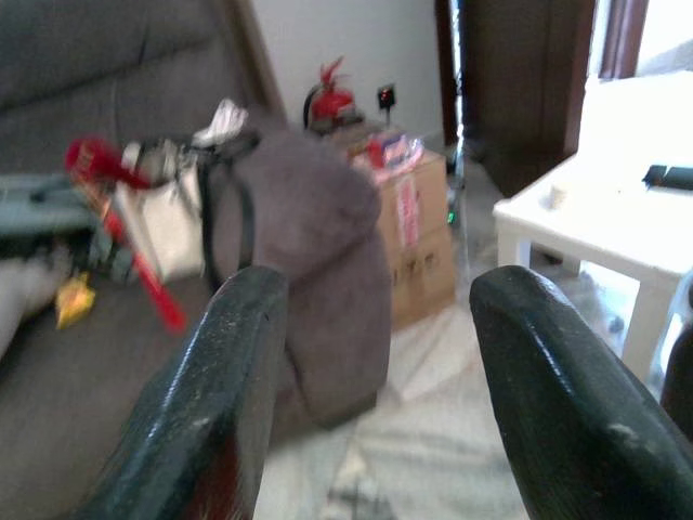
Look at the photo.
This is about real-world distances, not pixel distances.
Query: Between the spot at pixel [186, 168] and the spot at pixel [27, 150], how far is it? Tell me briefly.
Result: approx 44 centimeters
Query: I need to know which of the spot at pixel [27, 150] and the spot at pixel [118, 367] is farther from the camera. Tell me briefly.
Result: Probably the spot at pixel [27, 150].
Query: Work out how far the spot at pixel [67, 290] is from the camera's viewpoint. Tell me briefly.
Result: About 72 centimeters from the camera.
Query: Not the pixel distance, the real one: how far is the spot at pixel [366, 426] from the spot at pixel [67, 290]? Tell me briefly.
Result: Roughly 63 centimeters in a straight line.
